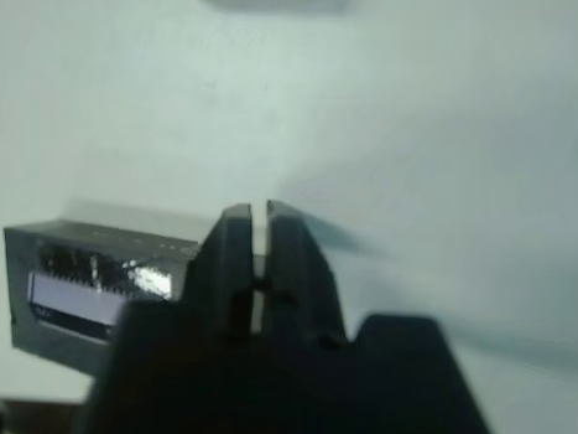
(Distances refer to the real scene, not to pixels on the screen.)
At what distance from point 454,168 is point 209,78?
85 mm

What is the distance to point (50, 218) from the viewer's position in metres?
0.162

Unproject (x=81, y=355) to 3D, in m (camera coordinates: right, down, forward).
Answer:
(-0.081, 0.054, 0.132)

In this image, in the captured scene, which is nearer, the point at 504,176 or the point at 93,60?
the point at 504,176

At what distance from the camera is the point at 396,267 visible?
119 millimetres

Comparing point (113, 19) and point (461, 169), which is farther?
point (113, 19)

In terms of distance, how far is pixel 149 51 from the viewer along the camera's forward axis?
13.6 centimetres

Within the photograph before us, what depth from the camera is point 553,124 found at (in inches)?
4.06

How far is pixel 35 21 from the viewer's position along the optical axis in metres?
0.150

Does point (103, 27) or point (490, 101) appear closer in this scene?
point (490, 101)

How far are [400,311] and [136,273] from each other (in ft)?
0.285

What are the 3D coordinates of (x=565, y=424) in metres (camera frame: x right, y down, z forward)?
(0.081, 0.061, 0.110)

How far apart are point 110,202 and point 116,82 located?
0.158 feet

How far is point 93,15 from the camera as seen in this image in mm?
141

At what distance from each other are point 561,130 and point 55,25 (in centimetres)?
18.2

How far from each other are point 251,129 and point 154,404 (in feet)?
0.331

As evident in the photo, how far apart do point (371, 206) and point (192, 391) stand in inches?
3.45

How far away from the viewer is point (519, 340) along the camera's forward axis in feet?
0.364

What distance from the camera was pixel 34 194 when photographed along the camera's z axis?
6.40 inches

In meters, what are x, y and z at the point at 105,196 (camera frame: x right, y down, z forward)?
(-0.078, -0.009, 0.150)

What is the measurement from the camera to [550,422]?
0.111m
